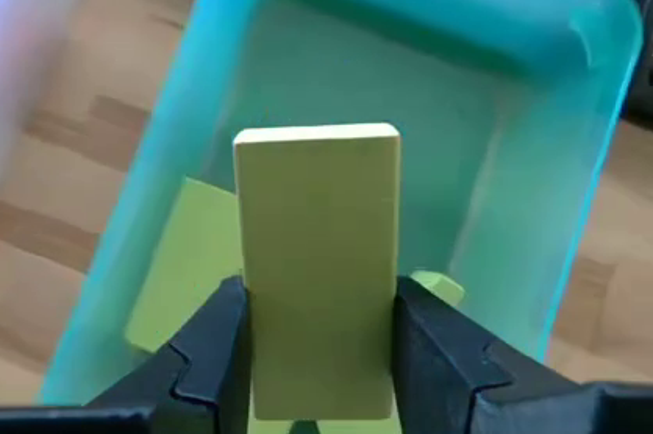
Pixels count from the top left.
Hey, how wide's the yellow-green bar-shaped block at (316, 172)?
1.1 in
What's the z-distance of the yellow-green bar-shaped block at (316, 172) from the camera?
3.6 in
